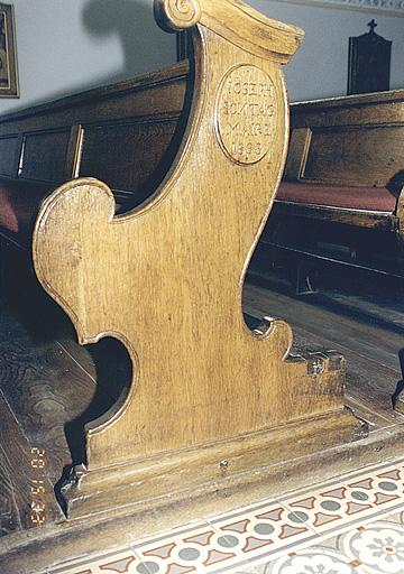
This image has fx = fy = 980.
Question: I want the one farther from the camera, the oval medallion or the varnished wood panel located at x=126, y=151.
Answer: The varnished wood panel.

Question: I want the one farther from the camera, the spot at pixel x=45, y=272 or the spot at pixel x=330, y=389.
Answer: The spot at pixel x=330, y=389.

Question: Between the wooden base plinth located at x=205, y=468 and the varnished wood panel located at x=126, y=151, what's the distance? A rough figure will do. Say it as you would aloud.
Answer: One hundred twenty-eight centimetres.

Question: Estimate the real-world distance between the oval medallion located at x=246, y=113 and the spot at pixel x=385, y=462. A rough figure will do. Say it as you would aloud.
Answer: One hundred five centimetres.

